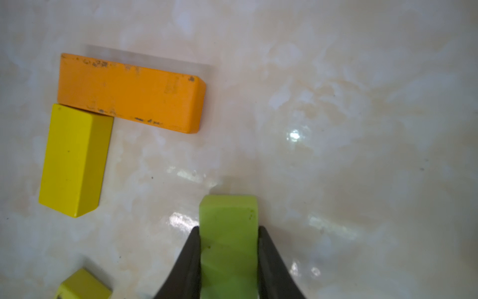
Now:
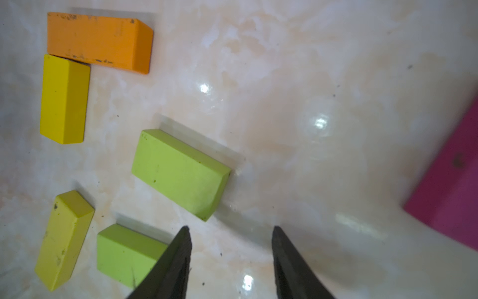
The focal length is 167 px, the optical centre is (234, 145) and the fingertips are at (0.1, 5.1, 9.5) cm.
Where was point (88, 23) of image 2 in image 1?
[125, 73]
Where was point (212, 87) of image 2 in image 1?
[281, 151]
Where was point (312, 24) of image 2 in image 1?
[398, 96]
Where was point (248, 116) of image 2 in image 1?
[325, 185]
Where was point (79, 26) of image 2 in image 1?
[110, 75]
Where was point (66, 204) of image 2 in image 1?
[73, 292]
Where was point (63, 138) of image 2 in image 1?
[77, 211]
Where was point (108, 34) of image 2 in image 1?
[156, 90]
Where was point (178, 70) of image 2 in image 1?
[238, 131]
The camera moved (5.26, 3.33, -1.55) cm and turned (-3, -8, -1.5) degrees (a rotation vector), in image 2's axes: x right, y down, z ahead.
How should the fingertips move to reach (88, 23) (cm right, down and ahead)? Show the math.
Match in image 1: (125, 73)
Lens distortion: small
Corrected for the turn = (125, 73) rotated by (3, 8, 1.5) degrees = (155, 66)
Shift in x = 155 - 88 = 67 px
Pixels from centre = 155 - 234 = -79 px
Depth = (focal length * move right - pixels from centre * move ahead) / shift = (167 * 5.26 - (-79) * (-1.55)) / 67 = (878.42 - 122.45) / 67 = 755.97 / 67 = 11.3 cm
Right of the camera: about -9.9 cm
Down from the camera: about -7.7 cm
Offset = (right, down, depth) - fingertips = (-9.9, -7.7, 11.3) - (0.1, 5.1, 9.5) = (-10.0, -12.8, 1.8) cm
If I closed now, would that point be between the fingertips? no
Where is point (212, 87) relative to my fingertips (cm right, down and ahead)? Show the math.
Match in image 1: (281, 151)
Lens distortion: small
Corrected for the turn = (281, 151) rotated by (3, 8, 1.5) degrees = (307, 144)
Shift in x = 307 - 212 = 95 px
Pixels from centre = 307 - 234 = 73 px
Depth = (focal length * move right - pixels from centre * move ahead) / shift = (167 * 5.26 - 73 * (-1.55)) / 95 = (878.42 - (-113.15)) / 95 = 991.57 / 95 = 10.4 cm
Right of the camera: about -1.4 cm
Down from the camera: about -3.3 cm
Offset = (right, down, depth) - fingertips = (-1.4, -3.3, 10.4) - (0.1, 5.1, 9.5) = (-1.5, -8.4, 0.9) cm
If I closed now, would that point be between the fingertips? no
